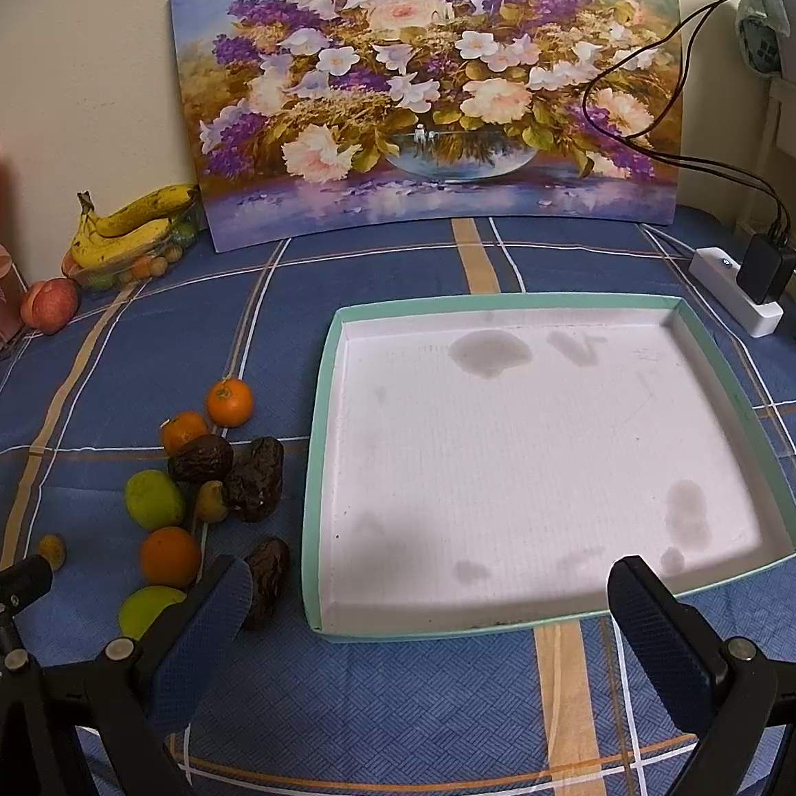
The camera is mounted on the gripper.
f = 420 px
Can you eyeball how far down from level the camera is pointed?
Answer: 50 deg.
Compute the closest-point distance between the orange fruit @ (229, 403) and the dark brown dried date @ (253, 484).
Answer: 3.0 cm.
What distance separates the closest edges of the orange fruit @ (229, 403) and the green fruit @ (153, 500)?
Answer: 5.4 cm.
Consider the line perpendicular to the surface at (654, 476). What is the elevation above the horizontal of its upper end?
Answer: 90 deg.
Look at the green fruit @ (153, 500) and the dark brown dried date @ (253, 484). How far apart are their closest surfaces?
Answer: 2.9 cm.
